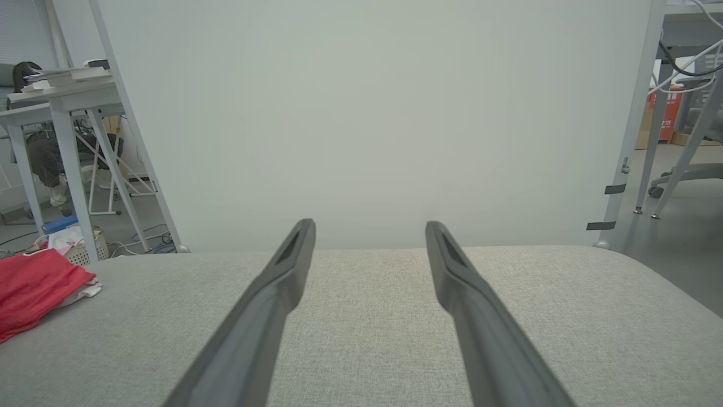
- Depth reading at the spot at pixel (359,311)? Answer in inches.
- 13.6 inches
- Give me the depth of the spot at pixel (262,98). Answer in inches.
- 25.5 inches
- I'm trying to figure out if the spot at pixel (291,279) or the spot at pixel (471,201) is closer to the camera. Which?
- the spot at pixel (291,279)
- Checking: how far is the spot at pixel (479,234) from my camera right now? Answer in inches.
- 27.8 inches
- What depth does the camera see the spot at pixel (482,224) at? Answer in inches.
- 27.3 inches
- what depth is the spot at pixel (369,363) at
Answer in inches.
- 10.8 inches
